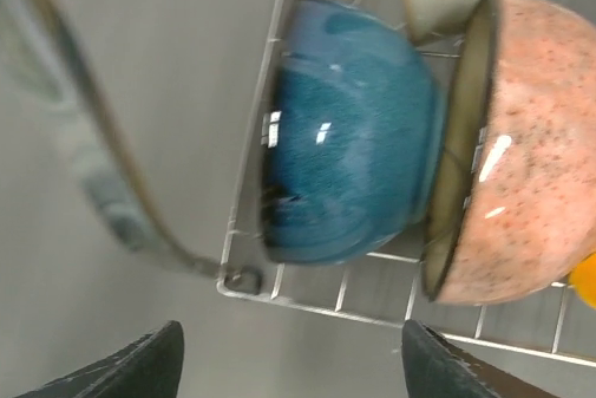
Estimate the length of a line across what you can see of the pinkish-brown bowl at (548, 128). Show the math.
Real size ≈ 10.3 cm
Edges: (516, 298), (571, 12)
Size in the image = √((571 − 516)² + (298 − 12)²) = 291 px
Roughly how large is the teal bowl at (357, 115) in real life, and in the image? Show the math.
Real size ≈ 10.3 cm
Edges: (330, 262), (374, 18)
Size in the image = √((374 − 330)² + (262 − 18)²) = 248 px
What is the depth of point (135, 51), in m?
0.36
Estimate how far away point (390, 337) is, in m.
0.30
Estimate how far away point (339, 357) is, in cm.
30.2
